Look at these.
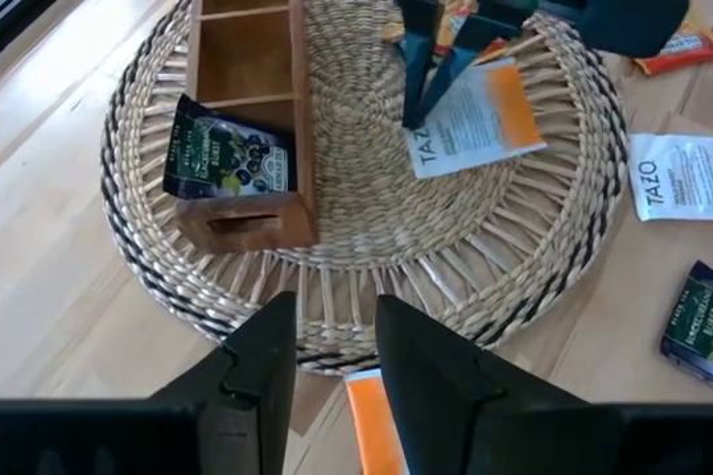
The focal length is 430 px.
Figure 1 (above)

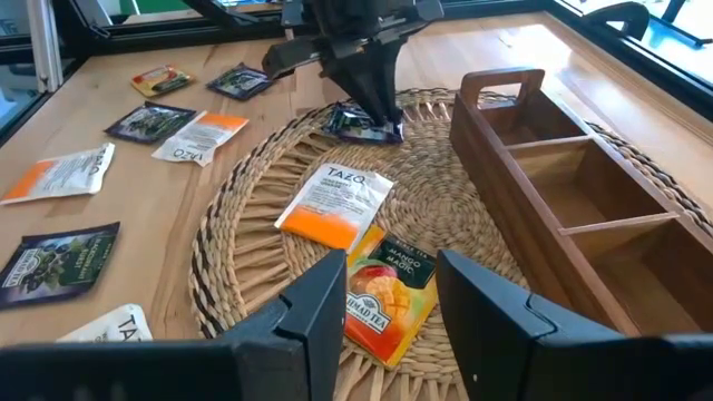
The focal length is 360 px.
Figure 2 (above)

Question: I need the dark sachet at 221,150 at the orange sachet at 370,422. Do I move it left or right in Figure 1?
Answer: right

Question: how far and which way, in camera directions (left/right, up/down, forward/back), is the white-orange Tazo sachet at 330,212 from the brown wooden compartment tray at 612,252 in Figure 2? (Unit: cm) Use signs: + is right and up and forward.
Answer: [-17.8, 2.3, 5.8]

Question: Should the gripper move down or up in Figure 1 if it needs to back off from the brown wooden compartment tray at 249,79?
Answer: down

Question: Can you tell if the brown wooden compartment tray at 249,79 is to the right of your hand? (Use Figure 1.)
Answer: no

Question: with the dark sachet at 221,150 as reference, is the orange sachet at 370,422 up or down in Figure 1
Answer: down

